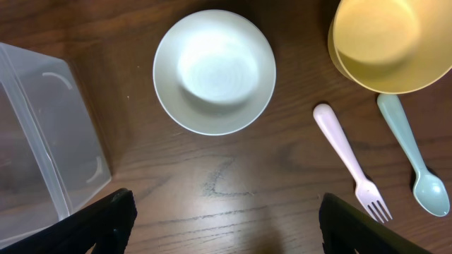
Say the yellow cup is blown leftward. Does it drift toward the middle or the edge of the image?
The middle.
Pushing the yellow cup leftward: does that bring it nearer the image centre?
Yes.
